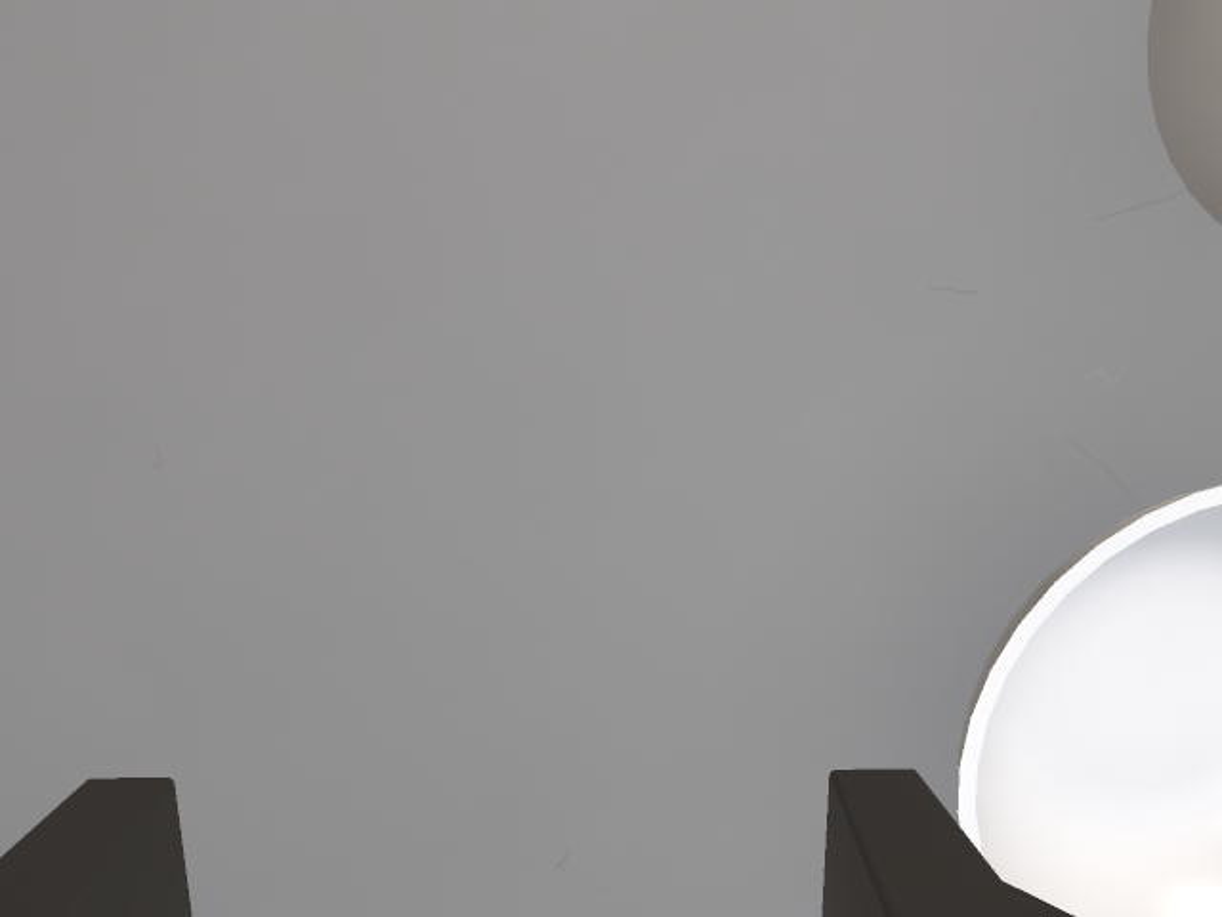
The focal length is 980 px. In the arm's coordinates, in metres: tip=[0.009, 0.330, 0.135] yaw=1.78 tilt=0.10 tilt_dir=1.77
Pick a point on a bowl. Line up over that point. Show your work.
Bowl: at (1108, 725)
Where the gripper would land: (505, 578)
Gap right in the image ≈ 0.111 m
Gap up in the image ≈ -0.034 m
Image right, in the arm's axes = (cos(yaw), sin(yaw)) = (cos(1.78), sin(1.78)) = (-0.208, 0.978)
Image up, in the arm's axes = (-sin(yaw), cos(yaw)) = (-0.978, -0.208)
Move = gap right · image right + gap up · image up = 0.111 · (-0.208, 0.978) + (-0.034) · (-0.978, -0.208) = (0.010, 0.116) m
Goal = tip + move = (0.009, 0.330) + (0.010, 0.116) = (0.019, 0.446) m
Distance to move = √(0.010² + 0.116²) = 0.116 m
Already lined up (within 0.02 m)? 0.116 ≥ 0.02, so no
